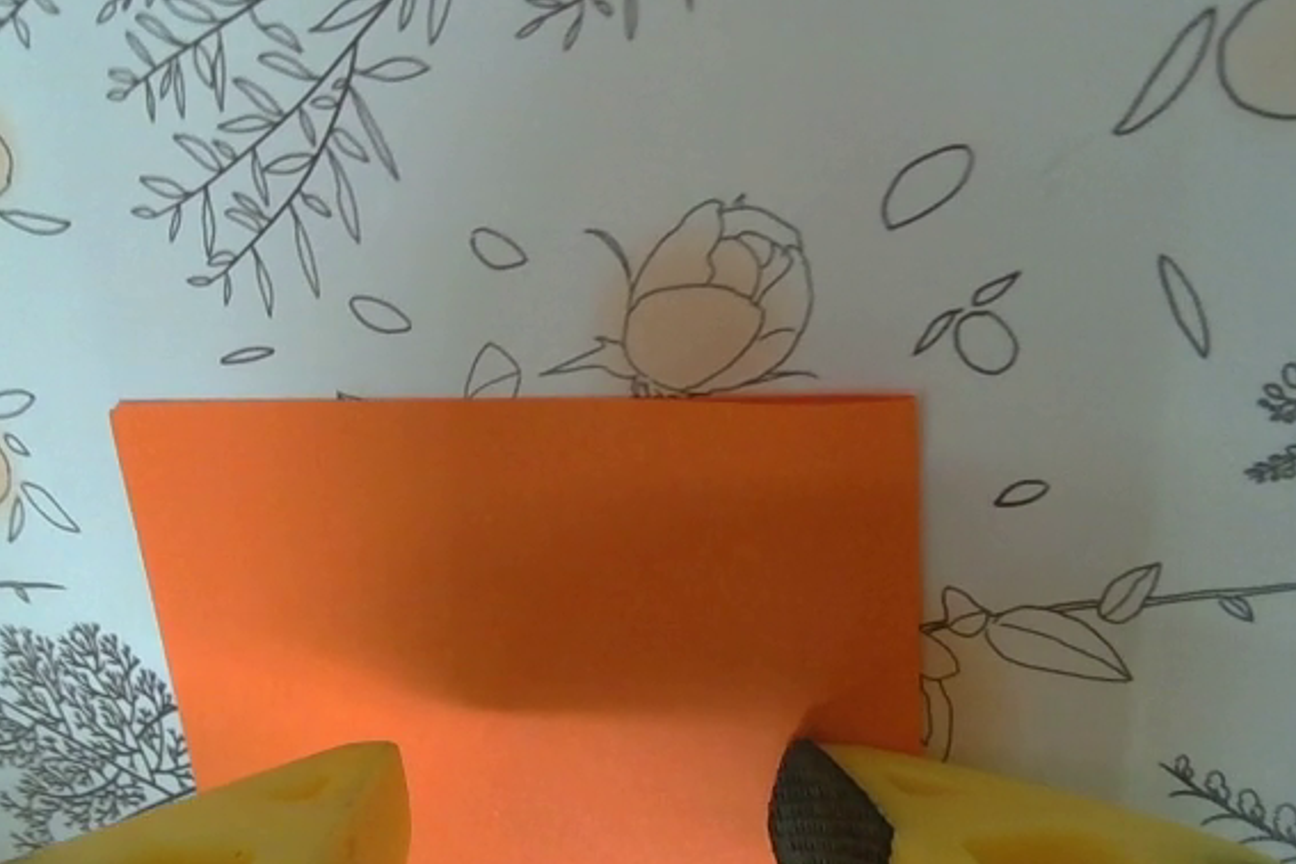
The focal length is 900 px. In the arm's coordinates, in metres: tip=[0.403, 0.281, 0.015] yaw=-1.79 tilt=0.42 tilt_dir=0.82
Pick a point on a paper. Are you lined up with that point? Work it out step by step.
Paper: at (515, 554)
Going straight down, the gripper lands at: (627, 753)
Gap right in the picture ≈ -0.012 m
Gap up in the picture ≈ 0.022 m
Picture right, in the arm's axes = (cos(yaw), sin(yaw)) = (cos(-1.79), sin(-1.79)) = (-0.217, -0.976)
Picture up, in the arm's axes = (-sin(yaw), cos(yaw)) = (0.976, -0.217)
Move = gap right × picture right + gap up × picture up = -0.012 × (-0.217, -0.976) + 0.022 × (0.976, -0.217) = (0.024, 0.007) m
Goal = tip + move = (0.403, 0.281) + (0.024, 0.007) = (0.427, 0.288) m
Distance to move = √(0.024² + 0.007²) = 0.025 m
Lined up (within 0.02 m)? 0.025 ≥ 0.02, so no
